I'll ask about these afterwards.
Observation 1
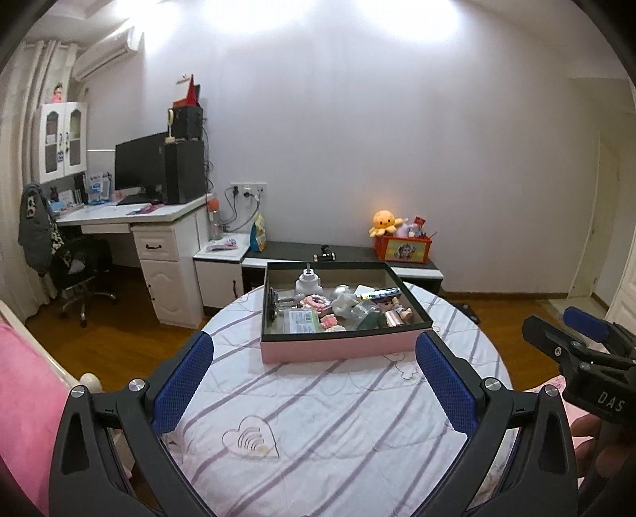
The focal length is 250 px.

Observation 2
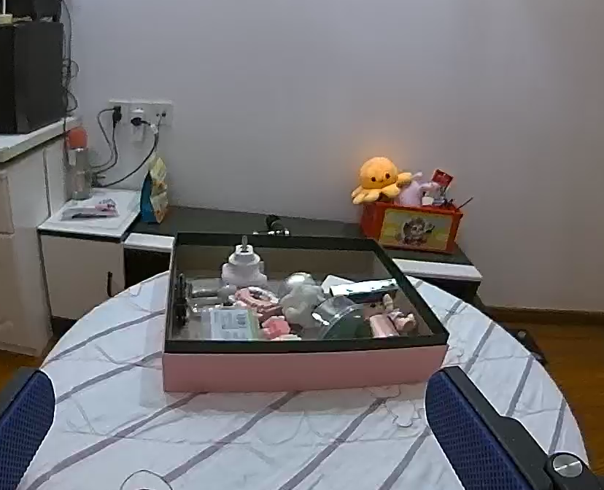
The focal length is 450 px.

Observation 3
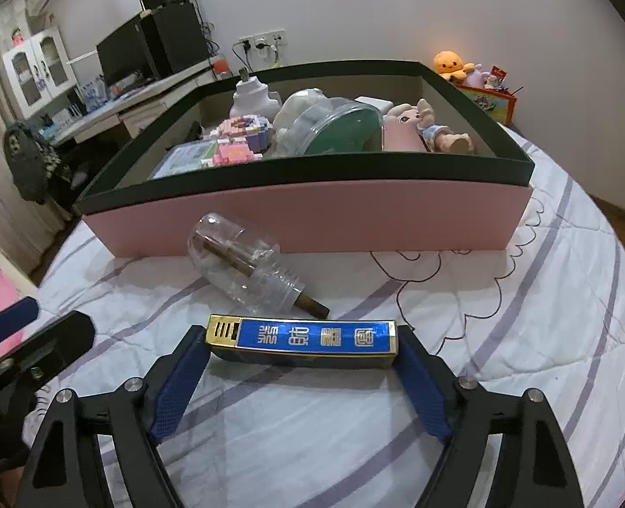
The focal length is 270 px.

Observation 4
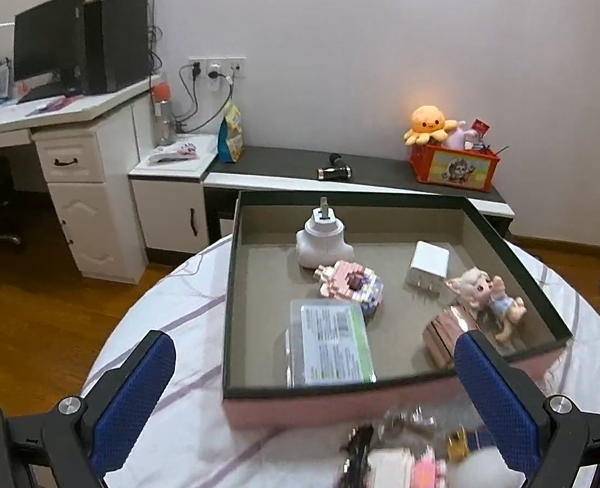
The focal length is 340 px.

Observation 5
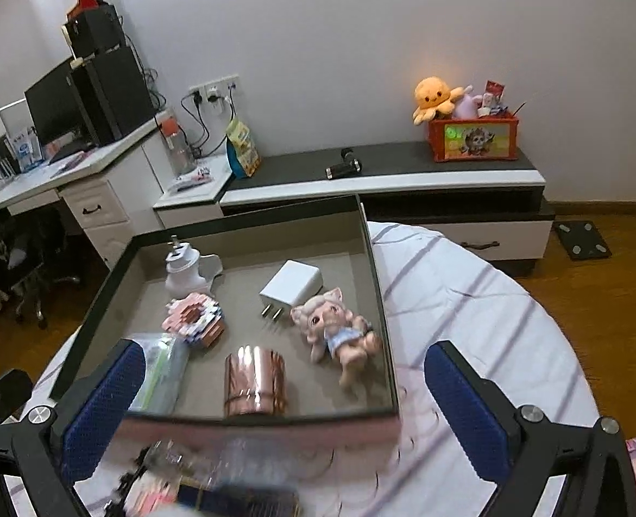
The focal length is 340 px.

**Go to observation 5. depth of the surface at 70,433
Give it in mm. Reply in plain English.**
It's roughly 56 millimeters from the lens.

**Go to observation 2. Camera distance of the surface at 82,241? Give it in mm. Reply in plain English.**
It's 1294 millimeters away.

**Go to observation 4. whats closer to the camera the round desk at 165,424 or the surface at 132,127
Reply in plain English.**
Closer: the round desk at 165,424

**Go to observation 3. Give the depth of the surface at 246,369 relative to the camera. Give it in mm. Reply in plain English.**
Maybe 111 millimeters.

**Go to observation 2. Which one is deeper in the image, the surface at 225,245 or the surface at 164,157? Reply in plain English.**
The surface at 164,157 is further away.

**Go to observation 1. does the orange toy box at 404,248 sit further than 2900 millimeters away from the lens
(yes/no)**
no

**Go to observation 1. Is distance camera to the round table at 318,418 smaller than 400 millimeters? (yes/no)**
yes

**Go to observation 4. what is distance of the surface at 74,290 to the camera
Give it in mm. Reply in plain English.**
The depth is 1202 millimeters.

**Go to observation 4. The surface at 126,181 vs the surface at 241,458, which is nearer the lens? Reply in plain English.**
The surface at 241,458 sits closer.

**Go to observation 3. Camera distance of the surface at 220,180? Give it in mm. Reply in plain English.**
It's roughly 118 millimeters from the lens.

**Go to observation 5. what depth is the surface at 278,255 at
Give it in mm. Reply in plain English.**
About 375 millimeters from the camera.

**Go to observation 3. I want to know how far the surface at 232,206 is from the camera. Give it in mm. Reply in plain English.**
I'd estimate 127 millimeters.

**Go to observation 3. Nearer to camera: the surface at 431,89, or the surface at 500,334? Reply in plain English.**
That's the surface at 500,334.

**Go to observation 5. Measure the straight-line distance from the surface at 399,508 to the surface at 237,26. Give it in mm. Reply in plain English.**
Approximately 1438 millimeters.

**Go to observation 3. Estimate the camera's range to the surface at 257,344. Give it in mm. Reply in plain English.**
Its depth is about 99 millimeters.

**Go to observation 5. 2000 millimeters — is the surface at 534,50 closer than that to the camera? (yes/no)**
yes

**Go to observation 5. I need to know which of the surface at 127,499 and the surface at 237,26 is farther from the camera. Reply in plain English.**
The more distant is the surface at 237,26.

